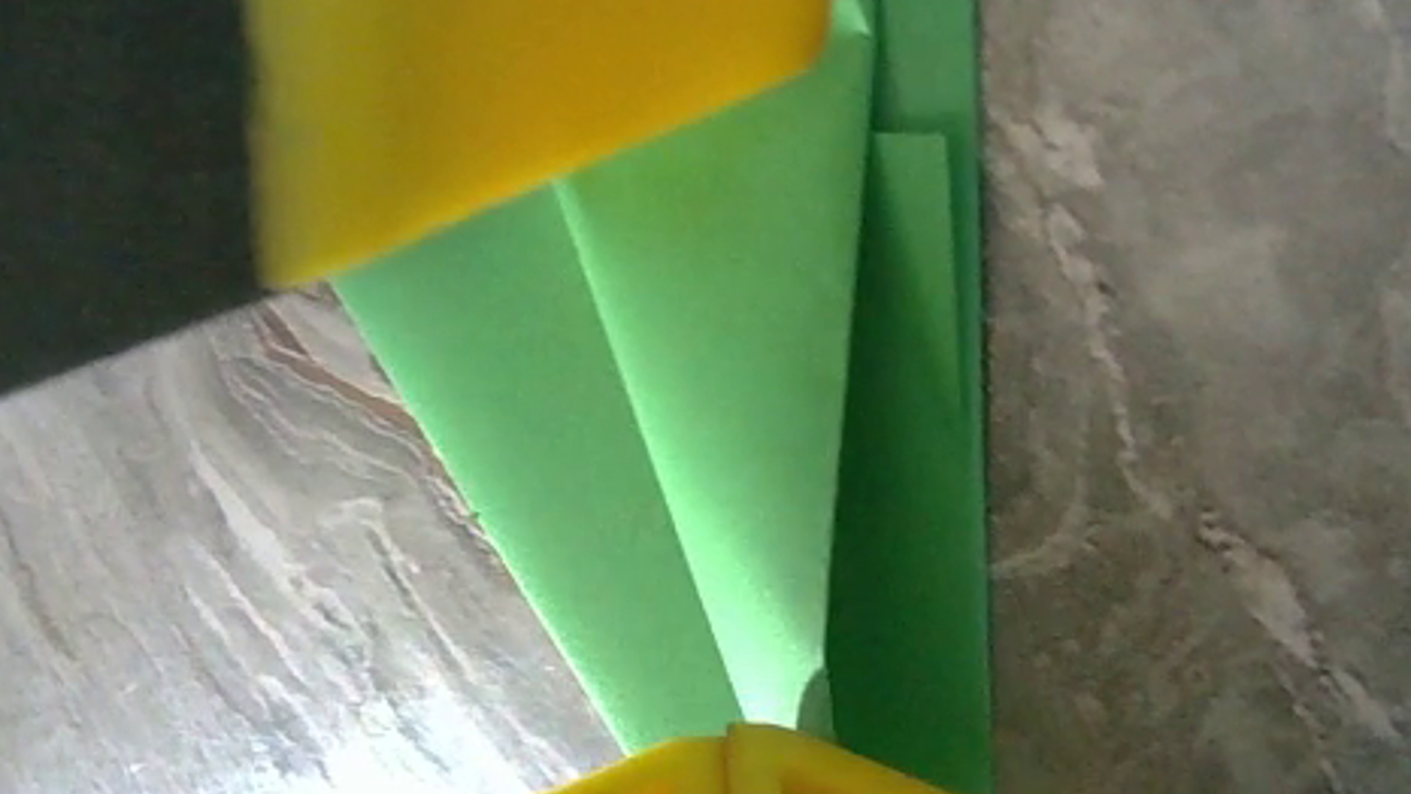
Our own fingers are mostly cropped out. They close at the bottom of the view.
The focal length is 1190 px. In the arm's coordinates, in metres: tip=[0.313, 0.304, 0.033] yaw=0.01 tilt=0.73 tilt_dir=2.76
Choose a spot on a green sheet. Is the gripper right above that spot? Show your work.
Green sheet: at (640, 359)
Where the gripper would land: (807, 737)
Gap right in the picture ≈ -0.017 m
Gap up in the picture ≈ 0.032 m
Picture right, in the arm's axes = (cos(yaw), sin(yaw)) = (cos(0.01), sin(0.01)) = (1.000, 0.010)
Picture up, in the arm's axes = (-sin(yaw), cos(yaw)) = (-0.010, 1.000)
Move = gap right * picture right + gap up * picture up = -0.017 * (1.000, 0.010) + 0.032 * (-0.010, 1.000) = (-0.017, 0.032) m
Target = tip + move = (0.313, 0.304) + (-0.017, 0.032) = (0.296, 0.336) m
Distance to move = sqrt((-0.017)^2 + 0.032^2) = 0.036 m
Lined up (within 0.02 m)? 0.036 >= 0.02, so no
